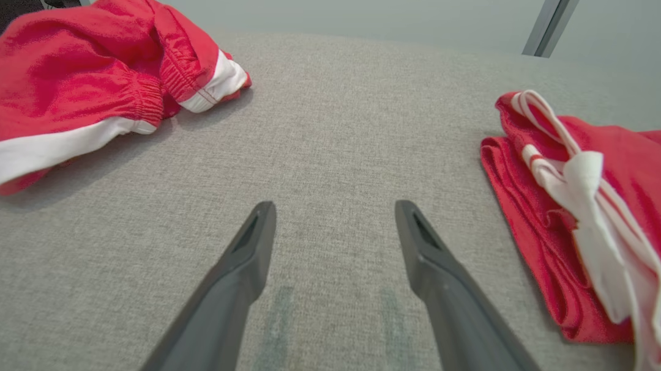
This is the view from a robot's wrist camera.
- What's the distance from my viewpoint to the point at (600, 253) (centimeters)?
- Around 12 centimeters.
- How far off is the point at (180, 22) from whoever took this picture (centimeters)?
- Around 21 centimeters.
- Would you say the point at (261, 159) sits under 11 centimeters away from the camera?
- No.
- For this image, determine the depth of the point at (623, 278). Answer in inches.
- Around 4 inches.
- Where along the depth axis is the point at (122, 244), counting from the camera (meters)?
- Around 0.16 meters.
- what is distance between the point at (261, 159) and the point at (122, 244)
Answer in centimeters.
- Around 9 centimeters.
